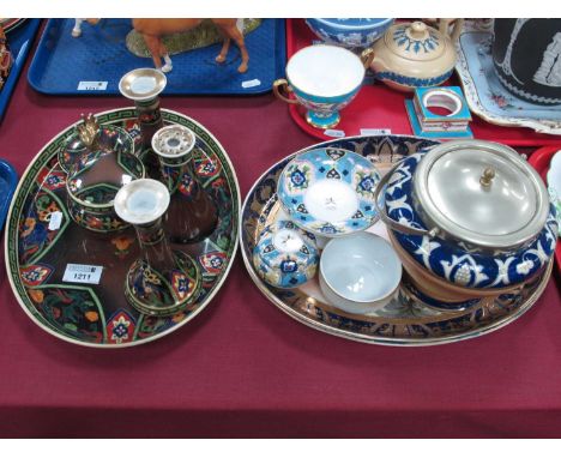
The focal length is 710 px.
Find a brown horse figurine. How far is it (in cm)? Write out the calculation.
Pixel: (180, 25)
Edge pixels: (77, 25), (245, 43)
Span in pixels = √((245 - 77)² + (43 - 25)²) = 169 px
True span ≈ 22.5 cm
Distance = focal length × true span / span in pixels = 710 × 22.5 / 169 = 94.5 cm
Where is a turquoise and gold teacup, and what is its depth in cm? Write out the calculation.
Pixel: (323, 82)
Edge pixels: (287, 102), (372, 53)
Span in pixels = √((372 - 287)² + (102 - 53)²) = 98 px
True span ≈ 13.2 cm
Distance = focal length × true span / span in pixels = 710 × 13.2 / 98 = 95.6 cm
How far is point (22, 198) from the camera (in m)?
0.850
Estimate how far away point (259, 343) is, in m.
0.784
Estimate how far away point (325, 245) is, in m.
0.810
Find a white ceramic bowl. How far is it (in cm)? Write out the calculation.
Pixel: (360, 272)
Edge pixels: (320, 283), (399, 261)
Span in pixels = √((399 - 320)² + (283 - 261)²) = 82 px
True span ≈ 9.3 cm
Distance = focal length × true span / span in pixels = 710 × 9.3 / 82 = 80.5 cm
